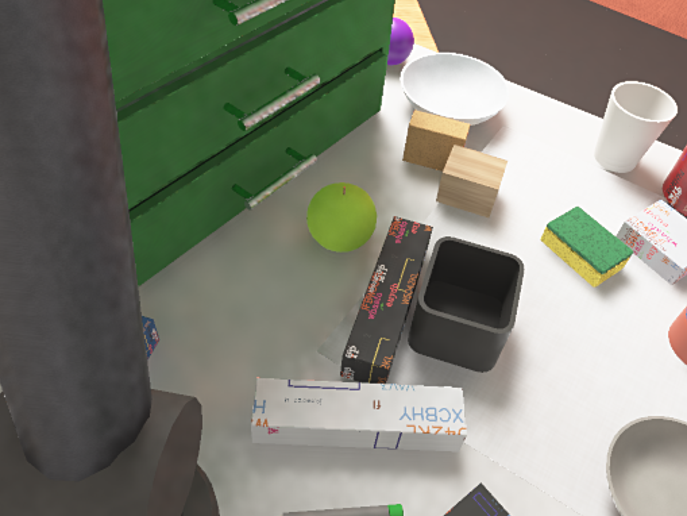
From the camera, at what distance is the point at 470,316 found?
0.656 metres

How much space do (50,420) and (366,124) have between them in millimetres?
623

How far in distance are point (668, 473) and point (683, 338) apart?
0.472 ft

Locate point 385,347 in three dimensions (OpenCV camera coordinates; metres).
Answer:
(0.039, 0.083, 0.583)

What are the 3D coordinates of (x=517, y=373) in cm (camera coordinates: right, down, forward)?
(17.3, 11.4, 62.0)

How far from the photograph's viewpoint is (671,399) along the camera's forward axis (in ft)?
2.005

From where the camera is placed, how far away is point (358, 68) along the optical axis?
0.756 meters

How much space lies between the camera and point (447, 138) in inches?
29.98

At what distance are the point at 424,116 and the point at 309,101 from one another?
154 millimetres

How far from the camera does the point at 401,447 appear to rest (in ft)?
1.836

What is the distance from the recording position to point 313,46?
65.2 cm

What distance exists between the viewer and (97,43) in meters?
0.231

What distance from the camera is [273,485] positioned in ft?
1.762

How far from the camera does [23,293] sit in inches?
10.33

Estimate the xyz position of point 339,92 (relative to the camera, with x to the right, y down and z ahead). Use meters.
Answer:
(-0.004, -0.194, 0.740)
